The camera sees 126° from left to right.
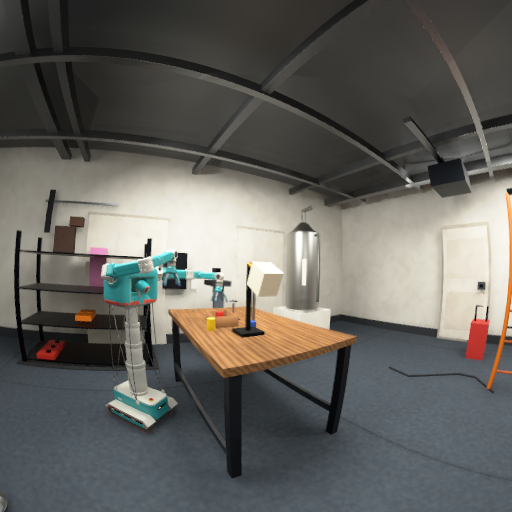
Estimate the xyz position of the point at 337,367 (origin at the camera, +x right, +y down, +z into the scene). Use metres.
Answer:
(0.584, 0.799, 1.464)

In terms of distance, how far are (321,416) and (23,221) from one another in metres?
4.84

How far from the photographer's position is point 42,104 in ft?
4.55

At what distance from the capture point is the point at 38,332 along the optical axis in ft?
7.91

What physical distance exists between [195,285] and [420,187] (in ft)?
15.48

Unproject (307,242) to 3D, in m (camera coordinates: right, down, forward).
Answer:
(0.768, -0.201, 3.403)

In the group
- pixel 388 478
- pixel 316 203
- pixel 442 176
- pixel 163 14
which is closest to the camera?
pixel 388 478

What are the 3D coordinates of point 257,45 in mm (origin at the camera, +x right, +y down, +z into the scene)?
(13, -1855, 1454)

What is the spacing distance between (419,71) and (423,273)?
3.81 meters

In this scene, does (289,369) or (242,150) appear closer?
(289,369)

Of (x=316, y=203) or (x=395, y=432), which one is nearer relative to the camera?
(x=395, y=432)

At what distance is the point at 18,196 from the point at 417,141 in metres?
6.23

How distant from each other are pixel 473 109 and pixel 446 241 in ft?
9.06

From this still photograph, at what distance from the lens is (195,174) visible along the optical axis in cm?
396.5

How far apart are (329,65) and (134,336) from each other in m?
2.95

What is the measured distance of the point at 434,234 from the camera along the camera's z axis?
3701 mm

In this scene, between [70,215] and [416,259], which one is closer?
[70,215]

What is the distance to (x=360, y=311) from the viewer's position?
5.25m

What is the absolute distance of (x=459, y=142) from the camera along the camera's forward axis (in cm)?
226.5

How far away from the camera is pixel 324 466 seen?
1038 mm

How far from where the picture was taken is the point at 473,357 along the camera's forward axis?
209.8 centimetres

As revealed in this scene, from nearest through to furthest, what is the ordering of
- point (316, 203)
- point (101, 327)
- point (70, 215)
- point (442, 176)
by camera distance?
point (101, 327)
point (442, 176)
point (70, 215)
point (316, 203)

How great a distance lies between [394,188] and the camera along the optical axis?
12.865 feet
